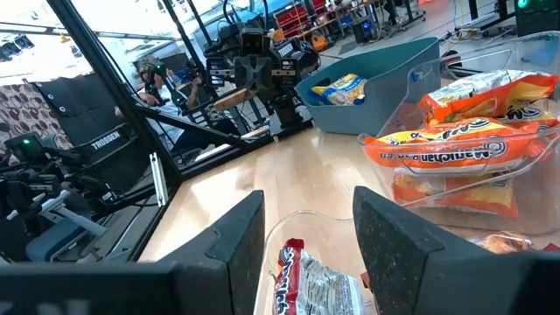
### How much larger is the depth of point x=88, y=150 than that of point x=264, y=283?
I'd say 22.2 inches.

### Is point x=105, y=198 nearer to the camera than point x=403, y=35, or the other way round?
Point x=105, y=198, I think.

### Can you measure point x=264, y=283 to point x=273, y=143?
Best guess: 18.0 inches.

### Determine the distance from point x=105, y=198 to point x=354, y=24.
My estimate is 225.2 inches.

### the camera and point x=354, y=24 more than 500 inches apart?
no

